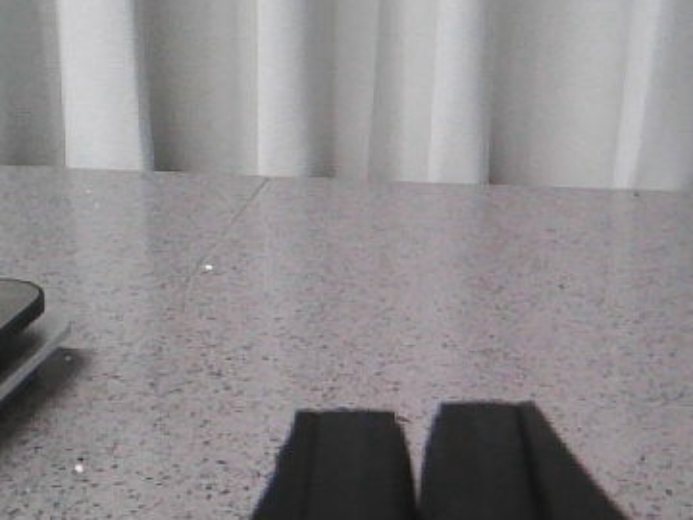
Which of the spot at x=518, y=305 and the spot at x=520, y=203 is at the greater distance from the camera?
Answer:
the spot at x=520, y=203
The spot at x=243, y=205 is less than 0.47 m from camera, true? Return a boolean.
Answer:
false
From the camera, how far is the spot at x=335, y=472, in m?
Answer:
0.092 m
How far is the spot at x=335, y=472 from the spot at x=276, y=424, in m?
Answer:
0.283 m
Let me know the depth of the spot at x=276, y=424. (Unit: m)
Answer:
0.370 m
